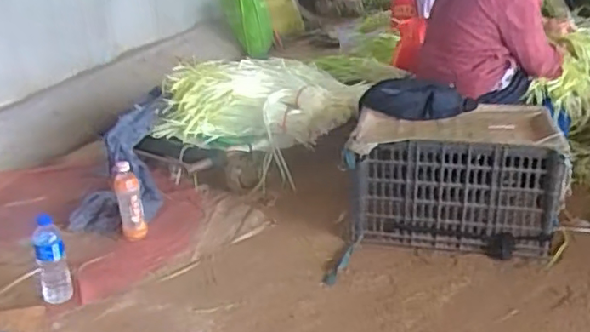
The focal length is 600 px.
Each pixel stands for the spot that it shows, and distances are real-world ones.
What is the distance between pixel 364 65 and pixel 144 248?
1288mm

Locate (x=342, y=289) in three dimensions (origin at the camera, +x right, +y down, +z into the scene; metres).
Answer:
(0.114, 0.297, 1.448)

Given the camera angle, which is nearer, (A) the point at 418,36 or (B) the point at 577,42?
(B) the point at 577,42

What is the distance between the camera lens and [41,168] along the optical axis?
2.125 m

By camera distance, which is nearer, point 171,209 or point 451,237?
point 451,237

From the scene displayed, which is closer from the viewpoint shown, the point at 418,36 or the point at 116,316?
the point at 116,316

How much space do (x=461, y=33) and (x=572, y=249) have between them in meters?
0.720

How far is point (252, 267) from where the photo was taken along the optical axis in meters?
1.557

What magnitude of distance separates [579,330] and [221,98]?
1201mm

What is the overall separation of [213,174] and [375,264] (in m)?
0.647

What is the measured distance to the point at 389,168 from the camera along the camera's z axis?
1.539 m

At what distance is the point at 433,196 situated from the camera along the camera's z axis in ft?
5.047

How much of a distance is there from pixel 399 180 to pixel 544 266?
1.376ft

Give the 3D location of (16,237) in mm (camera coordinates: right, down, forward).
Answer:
(-805, 205, 1730)

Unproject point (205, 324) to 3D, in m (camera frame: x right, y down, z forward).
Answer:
(-0.198, 0.349, 1.320)

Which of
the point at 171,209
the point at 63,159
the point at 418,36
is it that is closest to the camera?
the point at 171,209

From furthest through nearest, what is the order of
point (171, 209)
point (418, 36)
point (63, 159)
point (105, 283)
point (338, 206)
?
point (418, 36) > point (63, 159) > point (171, 209) > point (338, 206) > point (105, 283)

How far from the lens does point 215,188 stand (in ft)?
6.368

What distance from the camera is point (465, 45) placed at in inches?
72.60

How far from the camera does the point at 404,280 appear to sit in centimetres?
144.8

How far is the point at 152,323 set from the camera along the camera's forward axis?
4.391ft

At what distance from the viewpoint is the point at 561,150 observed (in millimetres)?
1439

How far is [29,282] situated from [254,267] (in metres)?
0.555
